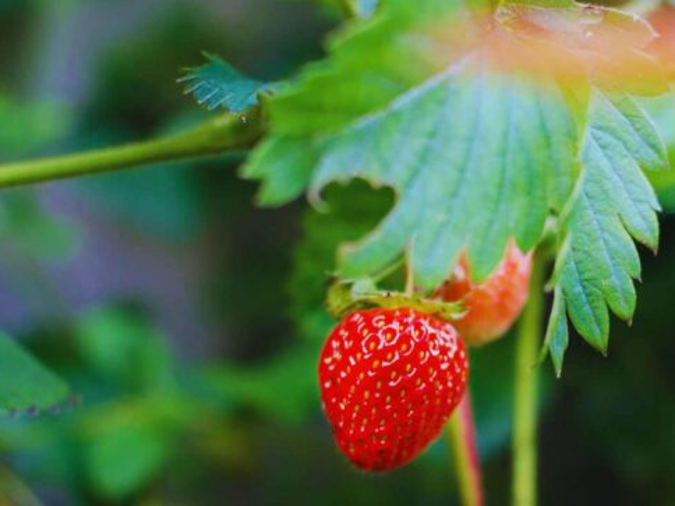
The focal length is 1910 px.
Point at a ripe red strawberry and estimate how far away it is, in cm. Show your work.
Location: (391, 384)
Edge pixels: (354, 466), (420, 312)
Size in pixels = √((420 - 354)² + (466 - 312)²) = 168 px
Physical size ≈ 2.3 cm
Depth = focal length × physical size / size in pixels = 1910 × 2.3 / 168 = 26.1 cm
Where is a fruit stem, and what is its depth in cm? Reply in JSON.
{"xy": [527, 455], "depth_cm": 32.1}
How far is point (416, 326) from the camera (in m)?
0.261
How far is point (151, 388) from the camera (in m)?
0.424
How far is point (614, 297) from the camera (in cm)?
24.9
